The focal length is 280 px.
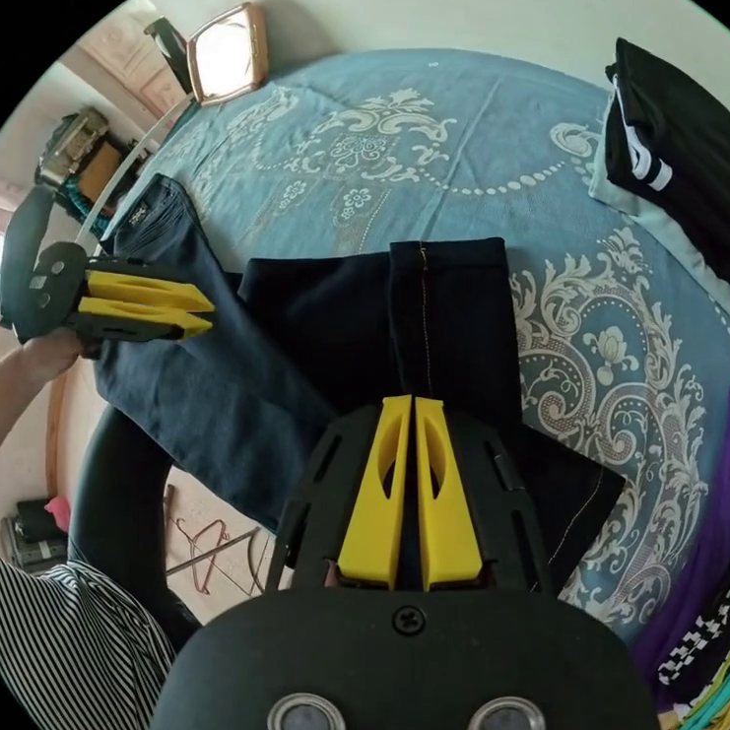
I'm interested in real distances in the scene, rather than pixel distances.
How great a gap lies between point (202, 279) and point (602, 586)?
22.09 inches

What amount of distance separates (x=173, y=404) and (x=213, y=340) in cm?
11.0

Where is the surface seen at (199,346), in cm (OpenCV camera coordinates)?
(-19.3, -2.7, 29.8)

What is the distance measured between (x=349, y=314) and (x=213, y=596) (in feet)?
4.31

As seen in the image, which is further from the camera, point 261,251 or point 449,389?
point 261,251

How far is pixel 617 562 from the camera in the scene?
0.445ft

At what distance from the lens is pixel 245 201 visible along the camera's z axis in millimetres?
384

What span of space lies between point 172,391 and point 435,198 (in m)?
0.39

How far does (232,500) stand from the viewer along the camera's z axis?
0.822 ft

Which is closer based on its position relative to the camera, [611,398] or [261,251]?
[611,398]

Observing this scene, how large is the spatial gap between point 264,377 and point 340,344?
7.9 centimetres

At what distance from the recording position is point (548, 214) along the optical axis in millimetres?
233

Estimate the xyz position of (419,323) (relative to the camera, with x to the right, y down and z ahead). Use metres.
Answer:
(0.044, -0.035, 0.226)

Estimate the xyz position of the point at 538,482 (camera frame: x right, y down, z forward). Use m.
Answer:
(0.137, 0.091, 0.178)

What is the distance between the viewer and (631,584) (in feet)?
0.39

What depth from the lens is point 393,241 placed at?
276 millimetres

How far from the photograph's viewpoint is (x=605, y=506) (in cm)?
14.9

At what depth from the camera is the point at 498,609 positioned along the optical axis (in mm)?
36

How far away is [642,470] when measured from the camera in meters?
0.15

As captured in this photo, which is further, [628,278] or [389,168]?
[389,168]

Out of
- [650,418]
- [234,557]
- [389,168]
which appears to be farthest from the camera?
[234,557]

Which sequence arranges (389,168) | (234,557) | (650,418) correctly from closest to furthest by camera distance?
(650,418)
(389,168)
(234,557)

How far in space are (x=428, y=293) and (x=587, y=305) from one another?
152 millimetres
